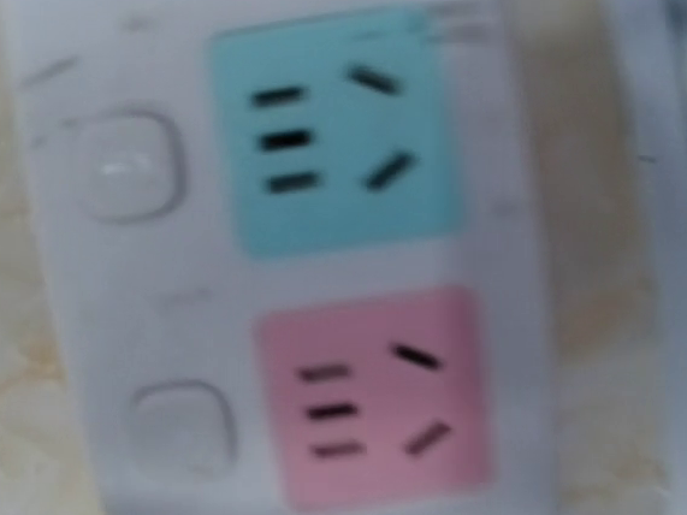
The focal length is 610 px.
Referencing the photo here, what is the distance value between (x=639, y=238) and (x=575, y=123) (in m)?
0.028

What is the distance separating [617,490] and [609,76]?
92mm

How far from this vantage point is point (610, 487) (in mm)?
131

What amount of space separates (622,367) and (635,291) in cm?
1.7

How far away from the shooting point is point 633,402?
12.8 cm

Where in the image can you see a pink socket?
[371, 389]

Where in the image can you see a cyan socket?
[335, 131]

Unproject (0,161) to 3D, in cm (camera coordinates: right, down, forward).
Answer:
(-7.1, -2.0, 11.7)

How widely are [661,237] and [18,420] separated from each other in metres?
0.146

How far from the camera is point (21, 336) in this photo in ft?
0.397

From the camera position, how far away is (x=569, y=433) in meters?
0.128

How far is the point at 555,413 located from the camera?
5.04 inches

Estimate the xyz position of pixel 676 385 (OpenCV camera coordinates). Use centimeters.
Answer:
(7.6, 2.9, 12.9)

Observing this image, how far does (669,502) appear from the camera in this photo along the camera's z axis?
13.3cm

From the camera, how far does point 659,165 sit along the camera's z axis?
12.2 centimetres

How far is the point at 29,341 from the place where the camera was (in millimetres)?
121
